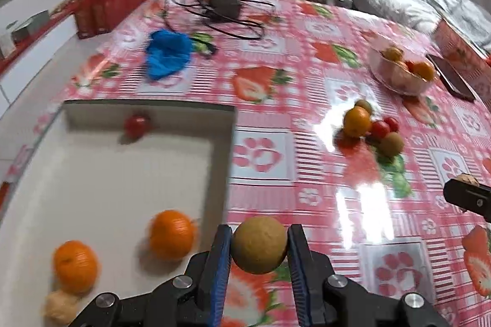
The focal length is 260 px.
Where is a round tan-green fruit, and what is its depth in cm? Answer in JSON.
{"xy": [258, 240], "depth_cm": 10.5}
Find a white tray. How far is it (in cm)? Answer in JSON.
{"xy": [95, 189], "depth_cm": 20.8}
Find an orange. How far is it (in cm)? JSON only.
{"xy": [76, 263], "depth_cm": 13.7}
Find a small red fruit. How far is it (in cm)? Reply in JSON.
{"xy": [137, 125], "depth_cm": 23.8}
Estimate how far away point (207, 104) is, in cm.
24.1
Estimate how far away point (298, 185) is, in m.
0.233
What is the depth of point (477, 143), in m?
0.306
